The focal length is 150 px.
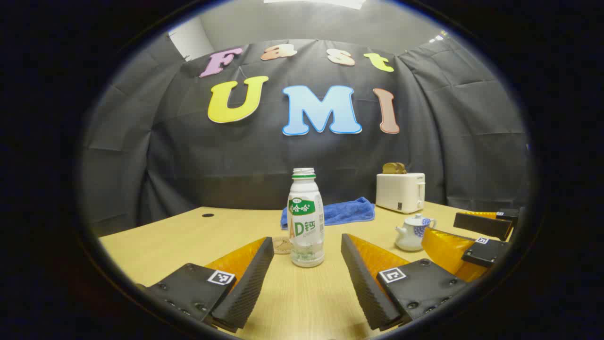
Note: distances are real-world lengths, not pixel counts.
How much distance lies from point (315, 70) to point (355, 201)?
0.83 metres

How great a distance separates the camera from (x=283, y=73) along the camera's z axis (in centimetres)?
67.1

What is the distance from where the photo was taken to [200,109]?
652 millimetres

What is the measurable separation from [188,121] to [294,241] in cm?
91.5

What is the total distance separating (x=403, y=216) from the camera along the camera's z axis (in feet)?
1.49

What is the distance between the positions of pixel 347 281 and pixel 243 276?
205 mm

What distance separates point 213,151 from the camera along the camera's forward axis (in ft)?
2.15

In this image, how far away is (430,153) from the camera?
27.57 inches

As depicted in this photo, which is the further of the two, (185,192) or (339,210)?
(185,192)

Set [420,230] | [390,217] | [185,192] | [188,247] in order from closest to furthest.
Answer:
[420,230], [188,247], [390,217], [185,192]

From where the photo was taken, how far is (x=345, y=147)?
2.222 feet

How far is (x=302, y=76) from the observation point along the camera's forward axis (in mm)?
675

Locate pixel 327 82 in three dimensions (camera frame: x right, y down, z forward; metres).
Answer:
(0.134, -0.561, 0.680)

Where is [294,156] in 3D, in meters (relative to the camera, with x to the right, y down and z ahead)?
(-0.038, -0.082, 0.667)

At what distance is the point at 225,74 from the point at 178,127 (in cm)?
47.4

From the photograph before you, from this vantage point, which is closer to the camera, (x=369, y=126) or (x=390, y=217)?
(x=390, y=217)

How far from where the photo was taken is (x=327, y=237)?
0.38m
